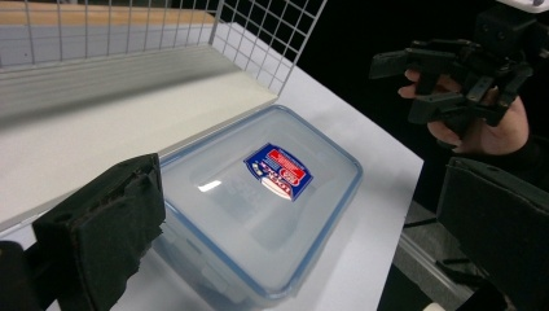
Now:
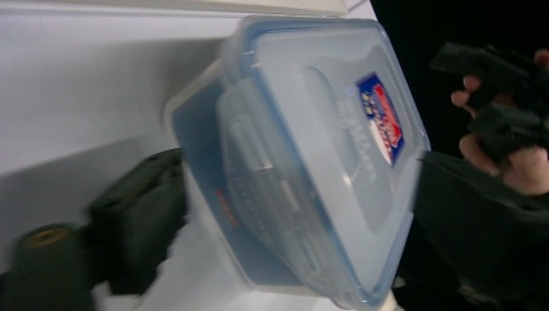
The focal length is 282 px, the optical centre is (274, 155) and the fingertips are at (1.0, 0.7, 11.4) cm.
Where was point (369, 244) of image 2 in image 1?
[269, 260]
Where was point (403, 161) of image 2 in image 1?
[312, 189]
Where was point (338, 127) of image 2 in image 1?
[227, 196]
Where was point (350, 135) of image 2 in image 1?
[239, 196]
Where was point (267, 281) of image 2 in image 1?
out of view
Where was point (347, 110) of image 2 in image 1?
[234, 182]
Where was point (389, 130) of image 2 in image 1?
[287, 176]
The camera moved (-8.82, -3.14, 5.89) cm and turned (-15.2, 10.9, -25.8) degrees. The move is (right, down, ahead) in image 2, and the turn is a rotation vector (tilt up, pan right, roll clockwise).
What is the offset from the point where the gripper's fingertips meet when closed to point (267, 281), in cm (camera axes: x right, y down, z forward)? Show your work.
Match in image 1: out of view, so can't triangulate
Estimated depth ~ 13.8 cm
Right of the camera = (x - centre x) * depth / focal length = (267 - 274) * 13.8 / 282 = -0.3 cm
Down from the camera = (y - centre y) * depth / focal length = (281 - 155) * 13.8 / 282 = 6.2 cm
Offset = (right, down, depth) - fingertips = (-0.3, 6.2, 13.8) - (1.0, 0.7, 11.4) = (-1.3, 5.5, 2.4) cm
If I closed now, would that point be between the fingertips? no
